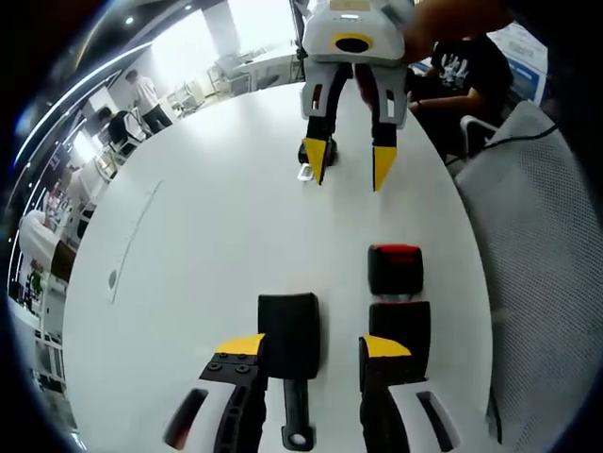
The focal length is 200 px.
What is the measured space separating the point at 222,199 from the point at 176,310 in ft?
0.565

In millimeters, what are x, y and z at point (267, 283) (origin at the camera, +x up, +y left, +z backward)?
(-45, 46, -204)

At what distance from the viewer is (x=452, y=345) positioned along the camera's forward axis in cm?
14.1

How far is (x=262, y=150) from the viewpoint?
0.322 meters

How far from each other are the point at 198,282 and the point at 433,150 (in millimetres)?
408

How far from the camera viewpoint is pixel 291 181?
0.885ft

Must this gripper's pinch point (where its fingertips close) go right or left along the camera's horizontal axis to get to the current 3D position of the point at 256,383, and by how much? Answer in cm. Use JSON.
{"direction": "left", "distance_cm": 2.5}

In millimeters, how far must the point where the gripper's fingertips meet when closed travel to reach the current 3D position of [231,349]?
55

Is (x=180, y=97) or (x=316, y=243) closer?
(x=316, y=243)

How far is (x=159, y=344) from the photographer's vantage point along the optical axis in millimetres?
182

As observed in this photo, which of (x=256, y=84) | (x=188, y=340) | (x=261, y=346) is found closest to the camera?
(x=261, y=346)

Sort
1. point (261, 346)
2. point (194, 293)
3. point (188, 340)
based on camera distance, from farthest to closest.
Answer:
point (194, 293) > point (188, 340) > point (261, 346)

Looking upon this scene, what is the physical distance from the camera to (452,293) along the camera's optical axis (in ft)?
0.543

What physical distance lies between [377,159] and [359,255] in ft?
0.325

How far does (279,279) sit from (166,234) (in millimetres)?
221

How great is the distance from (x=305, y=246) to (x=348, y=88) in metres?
0.501

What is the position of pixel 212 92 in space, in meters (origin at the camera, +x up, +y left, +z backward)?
(2.994, 1.985, -2.850)

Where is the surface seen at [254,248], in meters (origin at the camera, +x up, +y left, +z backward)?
(-0.009, 0.065, -0.227)

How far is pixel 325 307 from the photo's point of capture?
0.604 ft

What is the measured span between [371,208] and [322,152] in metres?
0.091

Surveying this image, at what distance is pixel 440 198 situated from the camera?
222 millimetres

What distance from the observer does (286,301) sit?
0.163 metres

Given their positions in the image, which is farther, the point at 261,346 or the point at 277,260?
the point at 277,260

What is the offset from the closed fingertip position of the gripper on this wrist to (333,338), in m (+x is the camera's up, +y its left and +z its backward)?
(-0.031, -0.017, -0.054)

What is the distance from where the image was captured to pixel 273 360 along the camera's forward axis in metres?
0.144

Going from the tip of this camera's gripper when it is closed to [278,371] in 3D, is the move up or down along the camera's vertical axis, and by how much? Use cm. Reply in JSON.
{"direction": "down", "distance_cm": 5.1}

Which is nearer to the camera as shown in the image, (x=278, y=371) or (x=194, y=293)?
(x=278, y=371)
